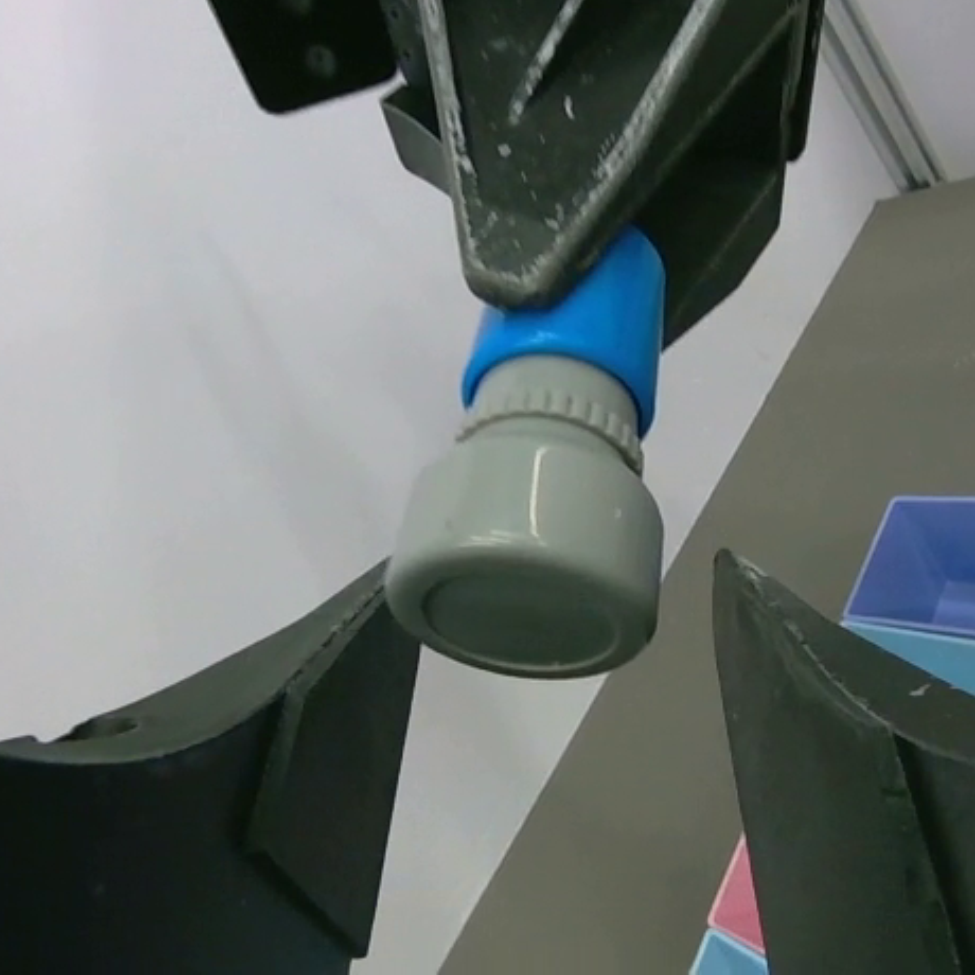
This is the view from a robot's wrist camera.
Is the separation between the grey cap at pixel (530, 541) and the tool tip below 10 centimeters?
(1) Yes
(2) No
1
